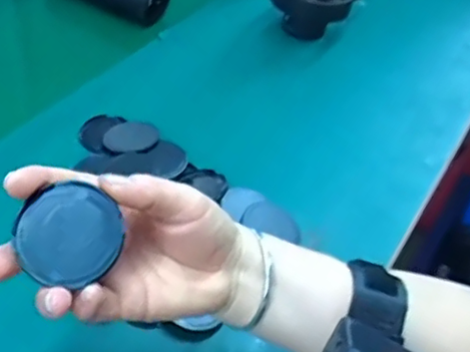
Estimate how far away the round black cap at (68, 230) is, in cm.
29.2
